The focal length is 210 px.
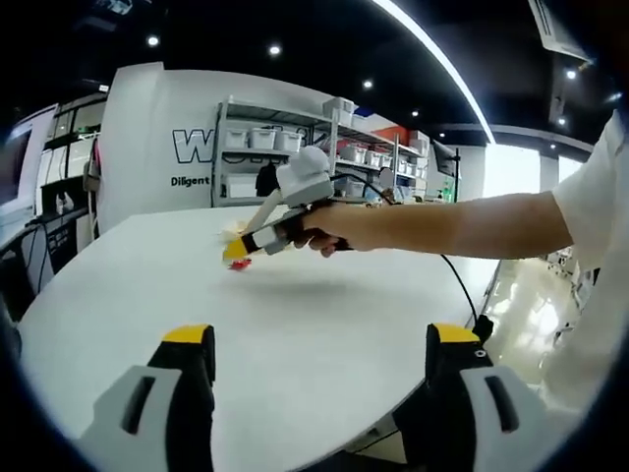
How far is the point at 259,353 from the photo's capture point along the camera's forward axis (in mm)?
171

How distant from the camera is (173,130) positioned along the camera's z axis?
74.20 inches

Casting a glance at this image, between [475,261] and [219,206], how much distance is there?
2311 mm

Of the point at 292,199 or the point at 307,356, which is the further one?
the point at 292,199

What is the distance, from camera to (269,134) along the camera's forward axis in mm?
2122

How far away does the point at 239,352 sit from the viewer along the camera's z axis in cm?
16.7

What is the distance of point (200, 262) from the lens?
14.24 inches

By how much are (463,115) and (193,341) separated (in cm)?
551.7

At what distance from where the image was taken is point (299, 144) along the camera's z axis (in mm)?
2379

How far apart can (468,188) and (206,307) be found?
6041mm

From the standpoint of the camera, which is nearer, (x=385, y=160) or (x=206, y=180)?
(x=206, y=180)

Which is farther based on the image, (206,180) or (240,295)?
(206,180)

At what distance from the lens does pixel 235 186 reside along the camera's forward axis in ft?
7.111

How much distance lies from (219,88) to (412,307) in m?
3.170

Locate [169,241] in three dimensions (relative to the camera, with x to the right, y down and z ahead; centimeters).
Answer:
(-40.6, 1.3, 45.9)

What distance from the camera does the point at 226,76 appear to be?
6.760ft

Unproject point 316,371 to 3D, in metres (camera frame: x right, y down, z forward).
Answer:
(-0.002, 0.120, 0.157)

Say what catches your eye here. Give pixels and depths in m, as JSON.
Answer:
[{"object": "white table", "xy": [324, 324], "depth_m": 0.225}]
